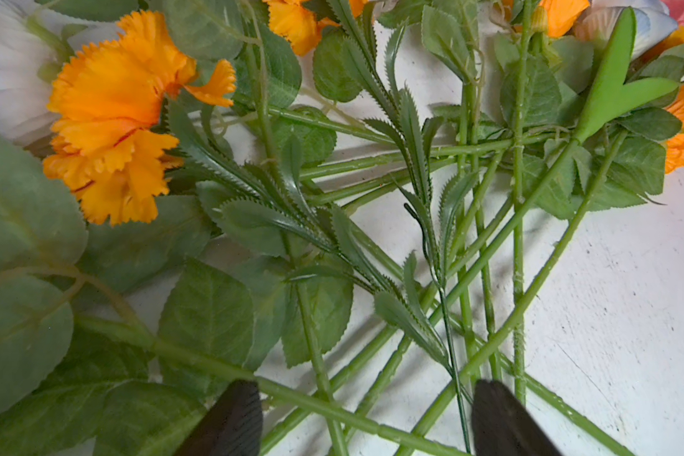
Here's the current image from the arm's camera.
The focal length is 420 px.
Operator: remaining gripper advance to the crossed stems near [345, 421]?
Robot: 4.3 centimetres
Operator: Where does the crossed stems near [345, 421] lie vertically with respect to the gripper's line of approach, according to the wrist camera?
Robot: 7.1 centimetres down
